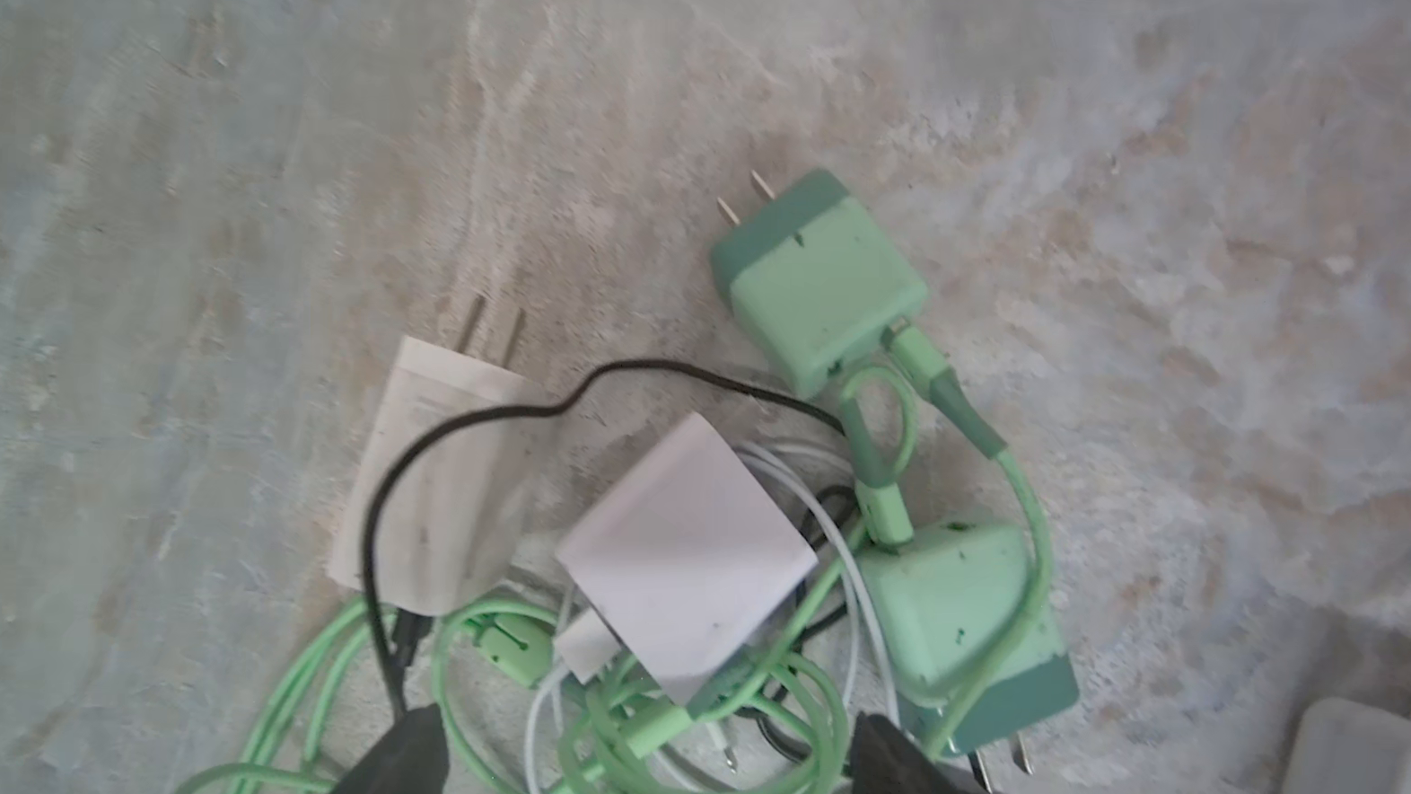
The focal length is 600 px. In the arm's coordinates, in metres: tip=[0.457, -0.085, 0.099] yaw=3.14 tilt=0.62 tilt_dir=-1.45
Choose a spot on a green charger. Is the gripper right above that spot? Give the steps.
Green charger: pixel (823, 291)
Where the gripper would land: (662, 646)
Offset right in the picture ≈ 0.044 m
Offset up in the picture ≈ 0.083 m
Picture right, in the arm's axes = (cos(yaw), sin(yaw)) = (cos(3.14), sin(3.14)) = (-1.000, 0.002)
Picture up, in the arm's axes = (-sin(yaw), cos(yaw)) = (-0.002, -1.000)
Move = offset right · picture right + offset up · picture up = 0.044 · (-1.000, 0.002) + 0.083 · (-0.002, -1.000) = (-0.044, -0.083) m
New position = tip + move = (0.457, -0.085) + (-0.044, -0.083) = (0.413, -0.168) m
Length of the move = √((-0.044)² + (-0.083)²) = 0.094 m
Lined up (within 0.02 m)? 0.094 ≥ 0.02, so no
